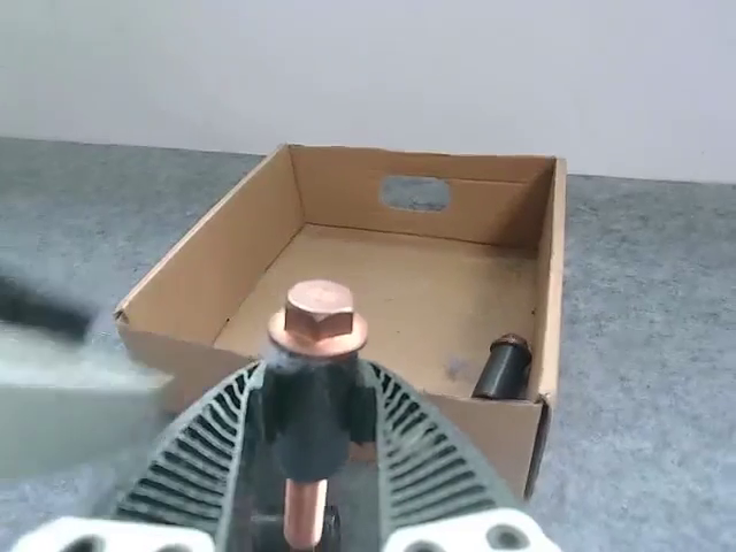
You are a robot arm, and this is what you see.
Of the spot at pixel (84, 231) and the bolt at (317, 313), the more distant from the viewpoint is the spot at pixel (84, 231).
The camera depth at the spot at pixel (340, 455) is 12.3 cm.
The spot at pixel (416, 452) appears at a camera distance of 9.4 cm.
The distance from the camera to the spot at pixel (639, 143) is 42.2 cm.
